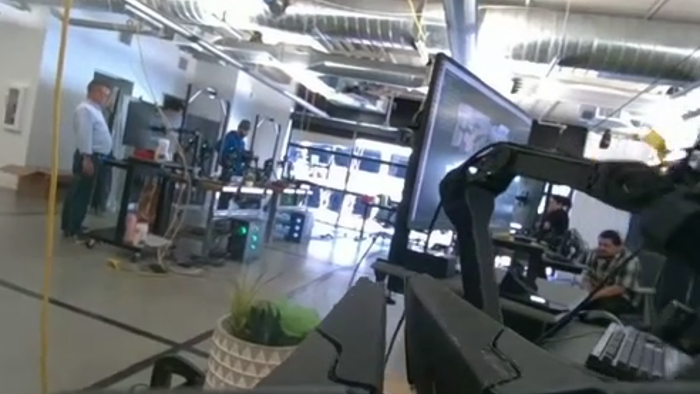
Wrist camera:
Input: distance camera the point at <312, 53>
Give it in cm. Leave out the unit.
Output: 540.0
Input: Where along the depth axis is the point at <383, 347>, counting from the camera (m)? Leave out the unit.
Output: 0.071
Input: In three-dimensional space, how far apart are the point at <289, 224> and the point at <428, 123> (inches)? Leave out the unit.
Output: 181.3
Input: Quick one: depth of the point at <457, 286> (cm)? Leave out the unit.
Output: 104.2
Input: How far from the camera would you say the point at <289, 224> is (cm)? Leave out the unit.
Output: 558.0
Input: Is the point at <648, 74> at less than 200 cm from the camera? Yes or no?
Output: No.
